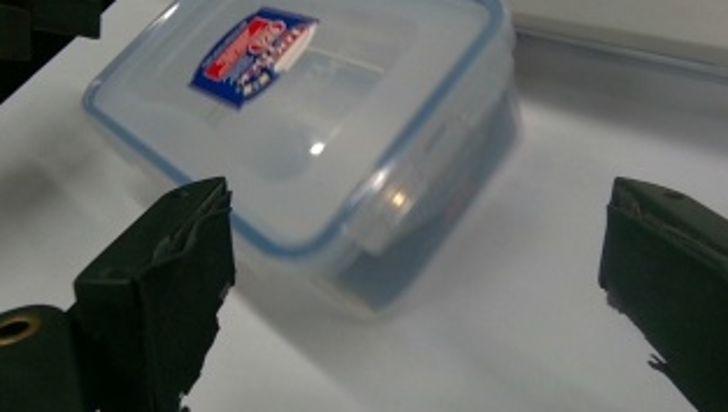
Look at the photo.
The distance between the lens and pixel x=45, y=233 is 33.0 cm.
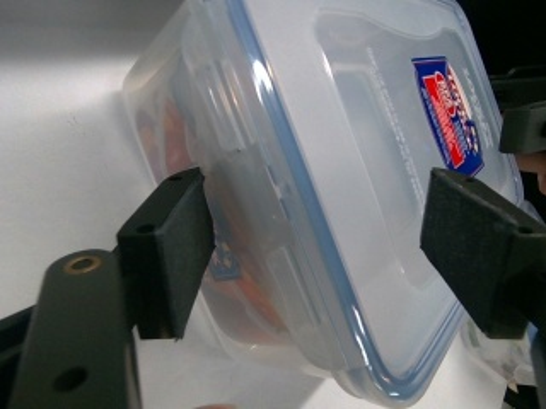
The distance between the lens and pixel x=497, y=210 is 7.3 cm.
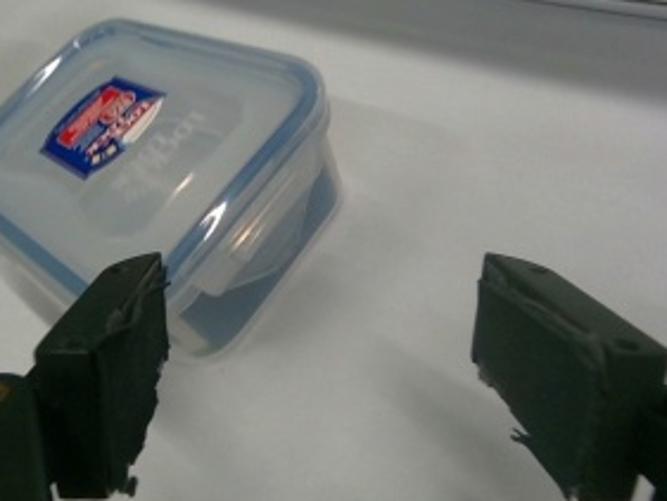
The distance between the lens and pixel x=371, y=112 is 20.4 cm.
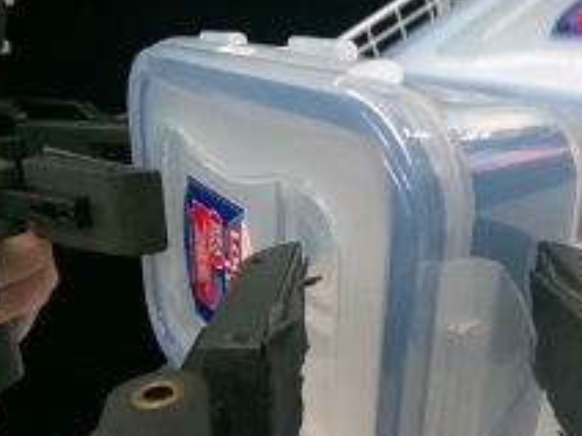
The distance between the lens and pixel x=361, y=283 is 9.5 cm.
